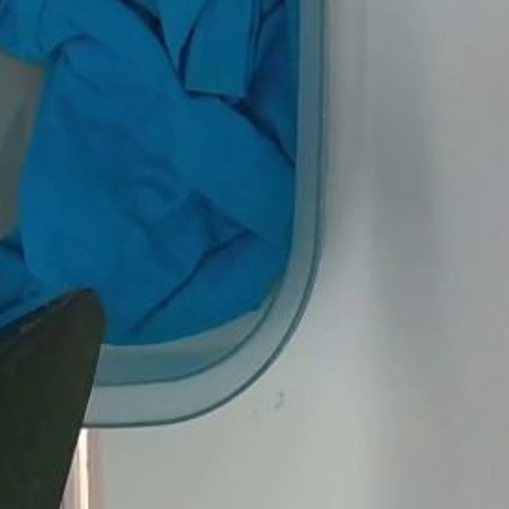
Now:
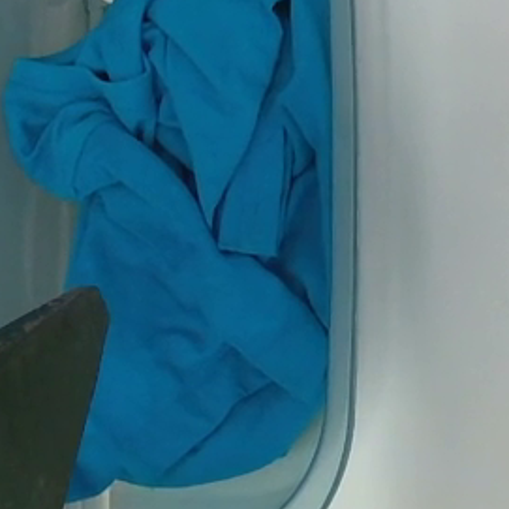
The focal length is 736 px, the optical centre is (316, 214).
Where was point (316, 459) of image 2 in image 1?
[278, 292]
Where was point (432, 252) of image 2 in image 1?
[408, 96]
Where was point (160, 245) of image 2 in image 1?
[127, 96]
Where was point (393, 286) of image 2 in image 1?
[368, 133]
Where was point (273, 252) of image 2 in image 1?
[241, 93]
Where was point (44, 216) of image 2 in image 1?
[10, 83]
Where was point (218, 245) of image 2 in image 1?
[185, 87]
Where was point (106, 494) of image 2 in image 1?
hidden
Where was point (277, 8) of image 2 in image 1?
out of view
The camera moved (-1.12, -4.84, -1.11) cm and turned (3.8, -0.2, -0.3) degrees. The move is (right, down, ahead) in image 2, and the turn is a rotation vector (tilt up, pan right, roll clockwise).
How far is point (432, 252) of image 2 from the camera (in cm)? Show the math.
Same point in image 1: (408, 96)
Lens distortion: small
Corrected for the turn = (408, 96) rotated by (-3.8, 0.2, 0.3) degrees = (410, 146)
Parallax in y = 146 - 252 = -106 px
Pixels from centre = 146 - 214 = -68 px
Depth = (focal length * move down - pixels from centre * move ahead) / parallax = (736 * (-4.84) - (-68) * (-1.11)) / (-106) = (-3562.24 - 75.48) / (-106) = -3637.72 / (-106) = 34.3 cm
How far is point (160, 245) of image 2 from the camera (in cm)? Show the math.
Same point in image 1: (127, 96)
Lens distortion: small
Corrected for the turn = (127, 96) rotated by (-3.8, 0.2, 0.3) degrees = (132, 145)
Parallax in y = 145 - 245 = -100 px
Pixels from centre = 145 - 214 = -69 px
Depth = (focal length * move down - pixels from centre * move ahead) / parallax = (736 * (-4.84) - (-69) * (-1.11)) / (-100) = (-3562.24 - 76.59) / (-100) = -3638.83 / (-100) = 36.4 cm
